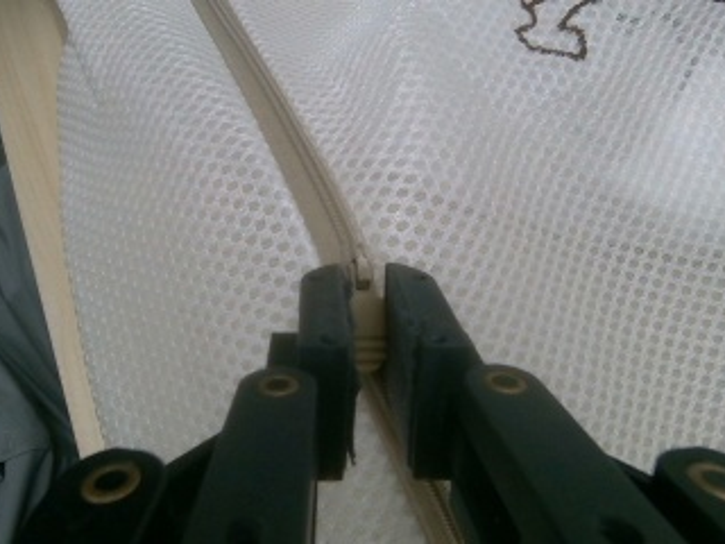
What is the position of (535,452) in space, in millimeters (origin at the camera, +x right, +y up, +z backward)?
(19, -20, -58)

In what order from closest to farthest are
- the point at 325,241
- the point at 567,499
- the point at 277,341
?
the point at 567,499, the point at 277,341, the point at 325,241

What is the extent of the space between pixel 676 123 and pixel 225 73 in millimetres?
133

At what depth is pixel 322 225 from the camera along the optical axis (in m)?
0.11

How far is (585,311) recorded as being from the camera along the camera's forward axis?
0.15 m

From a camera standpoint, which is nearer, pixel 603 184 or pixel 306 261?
pixel 306 261

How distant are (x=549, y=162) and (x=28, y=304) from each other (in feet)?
0.85

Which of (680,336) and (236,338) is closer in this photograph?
(236,338)

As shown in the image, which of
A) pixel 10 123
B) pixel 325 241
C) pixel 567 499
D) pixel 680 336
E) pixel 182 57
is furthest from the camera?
pixel 10 123

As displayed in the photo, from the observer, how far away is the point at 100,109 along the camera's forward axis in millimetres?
142

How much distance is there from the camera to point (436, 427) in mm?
76

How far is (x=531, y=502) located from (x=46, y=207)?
0.22 metres

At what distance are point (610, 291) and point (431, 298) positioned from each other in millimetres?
88

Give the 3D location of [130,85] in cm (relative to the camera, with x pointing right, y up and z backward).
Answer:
(-6.8, 5.5, -13.8)

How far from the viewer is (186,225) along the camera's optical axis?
11.4cm

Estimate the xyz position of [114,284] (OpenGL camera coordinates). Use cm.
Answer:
(-7.1, -0.4, -13.4)

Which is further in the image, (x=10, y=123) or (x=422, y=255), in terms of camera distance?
(x=10, y=123)

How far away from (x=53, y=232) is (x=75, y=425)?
8.3 cm

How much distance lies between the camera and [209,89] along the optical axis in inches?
4.90

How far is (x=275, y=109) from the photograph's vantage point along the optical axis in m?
0.14

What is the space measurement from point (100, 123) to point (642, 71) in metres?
0.16

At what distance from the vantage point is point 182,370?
10.5cm

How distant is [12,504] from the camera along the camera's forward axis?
203mm
